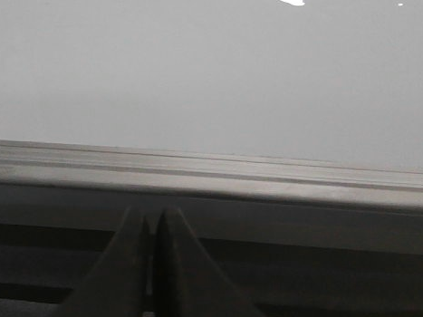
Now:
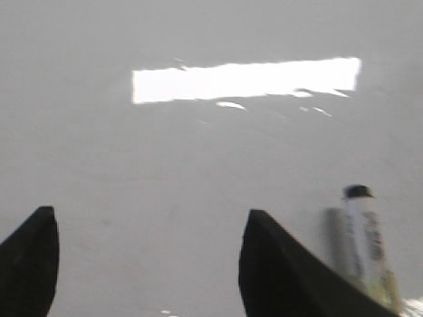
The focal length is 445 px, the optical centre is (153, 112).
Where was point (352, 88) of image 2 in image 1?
out of view
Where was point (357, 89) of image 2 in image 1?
out of view
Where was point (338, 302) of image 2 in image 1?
on the gripper
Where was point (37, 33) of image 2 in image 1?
out of view
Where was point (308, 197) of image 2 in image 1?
out of view
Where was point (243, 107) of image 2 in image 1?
out of view
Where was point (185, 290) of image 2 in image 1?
out of view
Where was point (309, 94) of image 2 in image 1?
out of view
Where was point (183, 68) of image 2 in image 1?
out of view
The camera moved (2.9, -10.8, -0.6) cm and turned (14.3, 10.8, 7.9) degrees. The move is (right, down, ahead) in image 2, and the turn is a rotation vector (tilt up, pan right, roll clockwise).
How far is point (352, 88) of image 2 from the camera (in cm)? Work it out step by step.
Match in image 1: out of view, so can't triangulate
Depth ≈ 29.8 cm
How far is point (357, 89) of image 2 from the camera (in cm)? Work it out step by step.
Match in image 1: out of view, so can't triangulate
Depth ≈ 29.9 cm
